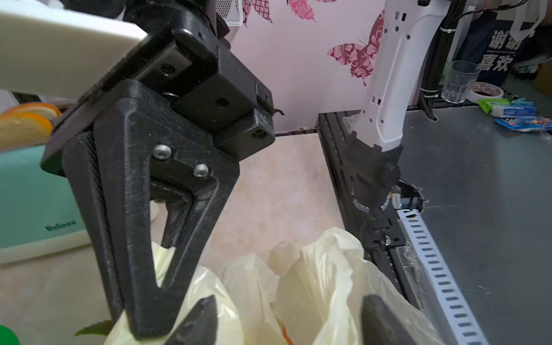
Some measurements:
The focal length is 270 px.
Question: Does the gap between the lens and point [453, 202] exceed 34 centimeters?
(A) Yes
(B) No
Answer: A

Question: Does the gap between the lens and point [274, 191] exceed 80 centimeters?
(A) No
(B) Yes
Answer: A

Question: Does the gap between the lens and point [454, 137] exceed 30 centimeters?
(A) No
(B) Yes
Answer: B

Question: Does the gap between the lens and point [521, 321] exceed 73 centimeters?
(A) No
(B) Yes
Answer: A

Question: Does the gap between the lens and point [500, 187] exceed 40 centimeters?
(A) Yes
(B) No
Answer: A

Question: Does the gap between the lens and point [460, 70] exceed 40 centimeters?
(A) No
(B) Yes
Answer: B

